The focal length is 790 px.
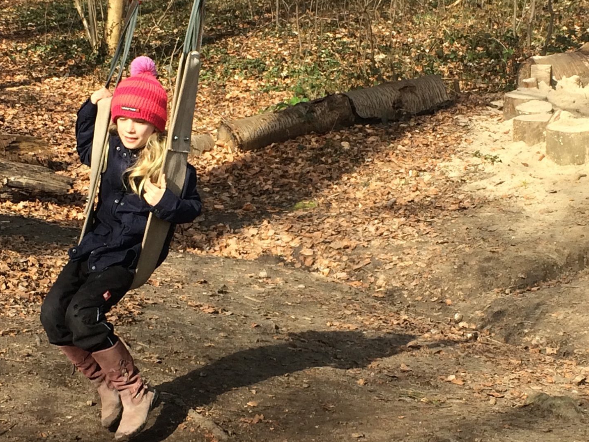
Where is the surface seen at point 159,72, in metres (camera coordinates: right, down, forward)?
(-2.84, -3.11, 16.52)

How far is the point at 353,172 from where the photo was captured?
436 inches

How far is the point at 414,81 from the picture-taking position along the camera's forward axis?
43.6ft

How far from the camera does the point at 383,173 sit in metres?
11.0

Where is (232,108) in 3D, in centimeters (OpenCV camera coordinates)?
(-114, -206, 1442)

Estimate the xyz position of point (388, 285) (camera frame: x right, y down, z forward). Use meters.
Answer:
(0.97, 0.67, 8.15)

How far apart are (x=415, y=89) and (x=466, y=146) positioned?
6.66 ft

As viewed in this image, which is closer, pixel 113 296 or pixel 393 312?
pixel 113 296

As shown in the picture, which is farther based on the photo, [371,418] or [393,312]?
[393,312]

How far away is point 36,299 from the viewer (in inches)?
237

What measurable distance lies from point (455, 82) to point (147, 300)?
9939 mm

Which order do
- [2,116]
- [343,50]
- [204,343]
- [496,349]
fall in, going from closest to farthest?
[204,343] < [496,349] < [2,116] < [343,50]

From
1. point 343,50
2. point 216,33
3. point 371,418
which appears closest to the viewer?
point 371,418

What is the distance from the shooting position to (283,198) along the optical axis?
10.5 m

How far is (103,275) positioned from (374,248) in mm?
5290

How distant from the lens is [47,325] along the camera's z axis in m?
3.87

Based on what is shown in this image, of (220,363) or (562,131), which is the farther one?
(562,131)

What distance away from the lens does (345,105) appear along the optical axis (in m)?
12.6

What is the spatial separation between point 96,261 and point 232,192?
690 cm

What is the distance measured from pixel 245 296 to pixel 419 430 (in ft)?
9.82

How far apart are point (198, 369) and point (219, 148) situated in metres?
7.33

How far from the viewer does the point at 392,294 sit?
26.2 feet

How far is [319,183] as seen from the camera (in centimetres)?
1081
